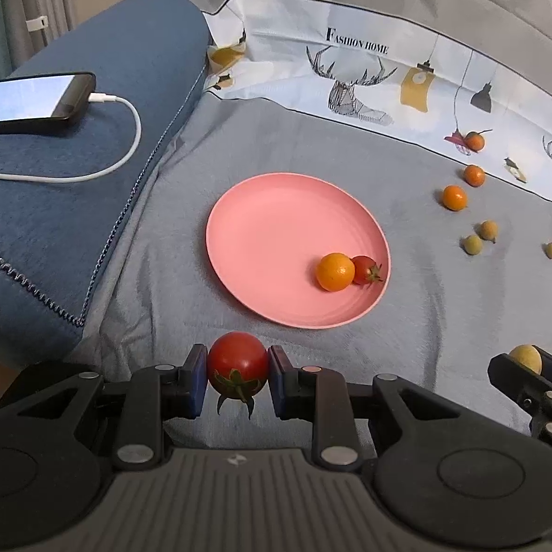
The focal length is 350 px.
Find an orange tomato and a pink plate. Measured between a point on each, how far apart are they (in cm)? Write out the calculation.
Orange tomato: at (335, 271), depth: about 32.8 cm
Pink plate: at (270, 229), depth: about 37.9 cm
Difference across the image: about 7.4 cm
Depth difference = 37.9 - 32.8 = 5.1 cm
Distance = sqrt(difference across the image^2 + depth difference^2) = sqrt(7.4^2 + 5.1^2) = 9.0 cm
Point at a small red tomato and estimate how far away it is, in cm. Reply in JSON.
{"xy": [237, 360], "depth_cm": 12.9}
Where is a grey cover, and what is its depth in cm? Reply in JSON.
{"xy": [449, 311], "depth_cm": 34.4}
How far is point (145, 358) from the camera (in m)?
0.288
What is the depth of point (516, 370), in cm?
13.0
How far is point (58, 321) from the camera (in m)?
0.232
